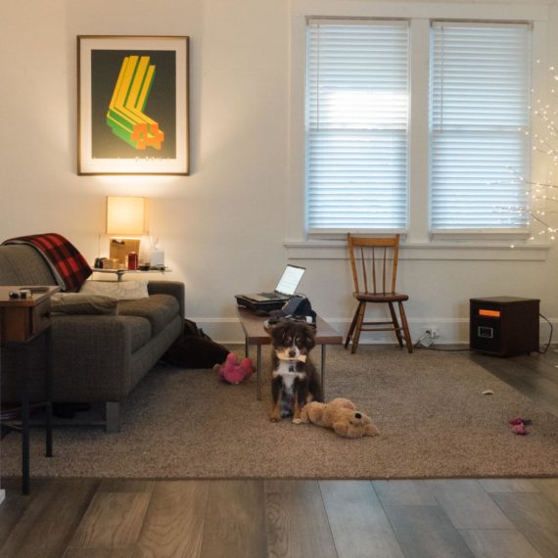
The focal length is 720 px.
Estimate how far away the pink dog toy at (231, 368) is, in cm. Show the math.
Opposite edges: (224, 382), (249, 357)
True span ≈ 20.3 cm
Apparent span = √((249 − 224)² + (382 − 357)²) = 35 px
Distance = focal length × true span ÷ apparent span = 720 × 20.3 ÷ 35 = 417.6 cm
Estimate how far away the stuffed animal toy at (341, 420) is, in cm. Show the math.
Opposite edges: (300, 410), (378, 433)
True span ≈ 35.6 cm
Apparent span = √((378 − 300)² + (433 − 410)²) = 81 px
Distance = focal length × true span ÷ apparent span = 720 × 35.6 ÷ 81 = 316.4 cm
